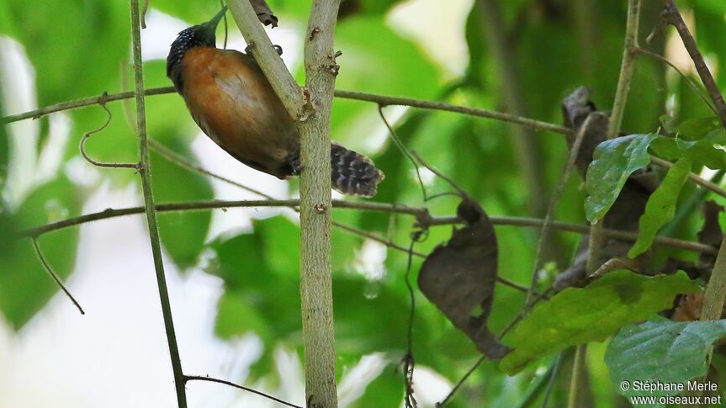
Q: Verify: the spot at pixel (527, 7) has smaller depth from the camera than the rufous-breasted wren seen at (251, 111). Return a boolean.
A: False
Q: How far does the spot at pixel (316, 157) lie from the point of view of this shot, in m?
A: Approx. 0.560 m
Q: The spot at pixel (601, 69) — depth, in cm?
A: Approx. 90.5 cm
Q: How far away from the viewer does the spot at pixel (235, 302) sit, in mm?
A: Approx. 954 mm
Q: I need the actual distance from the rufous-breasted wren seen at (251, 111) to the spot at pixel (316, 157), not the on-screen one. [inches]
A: Approx. 12.9 in
